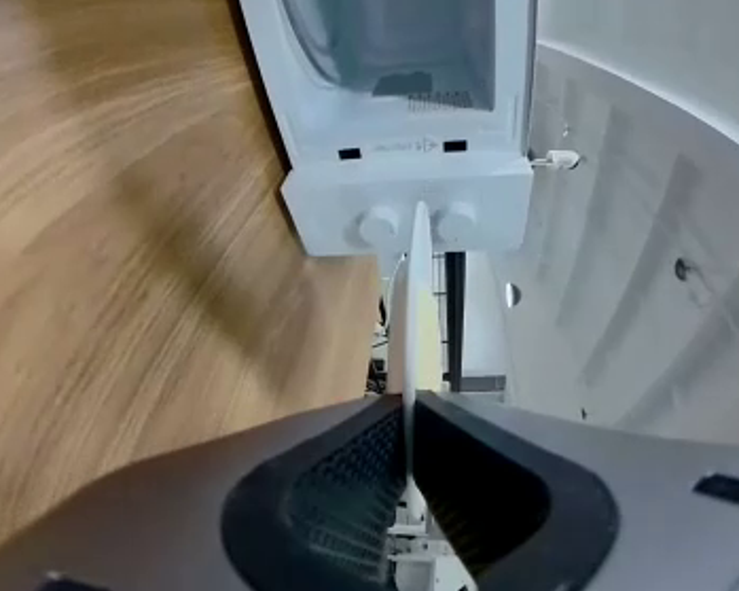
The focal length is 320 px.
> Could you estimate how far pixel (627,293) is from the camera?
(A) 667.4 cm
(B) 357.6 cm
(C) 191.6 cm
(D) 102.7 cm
(B)
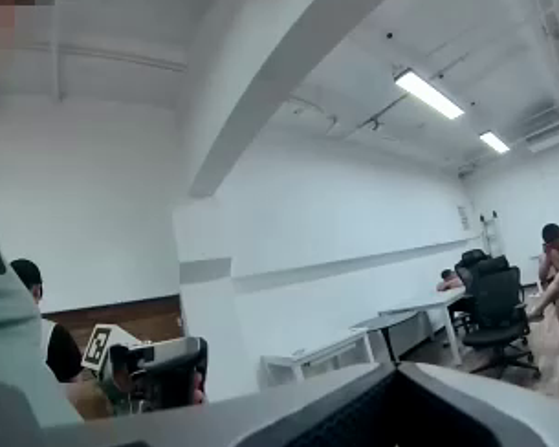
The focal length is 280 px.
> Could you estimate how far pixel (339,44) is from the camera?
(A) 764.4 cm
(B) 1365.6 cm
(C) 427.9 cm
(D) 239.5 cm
(D)
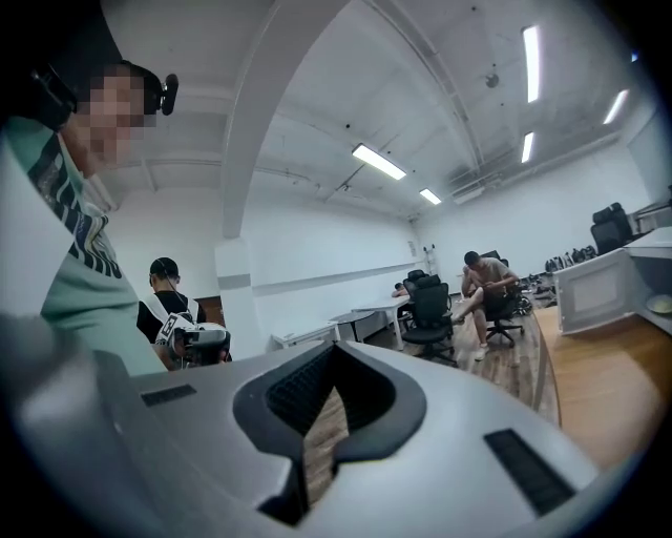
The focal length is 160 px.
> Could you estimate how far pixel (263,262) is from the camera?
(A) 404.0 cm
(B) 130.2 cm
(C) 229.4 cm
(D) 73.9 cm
(C)
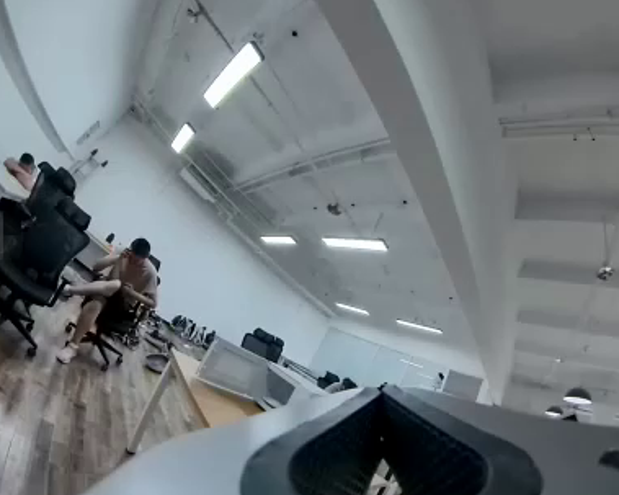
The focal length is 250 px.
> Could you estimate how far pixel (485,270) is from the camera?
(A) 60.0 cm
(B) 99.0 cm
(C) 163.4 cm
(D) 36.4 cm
(C)
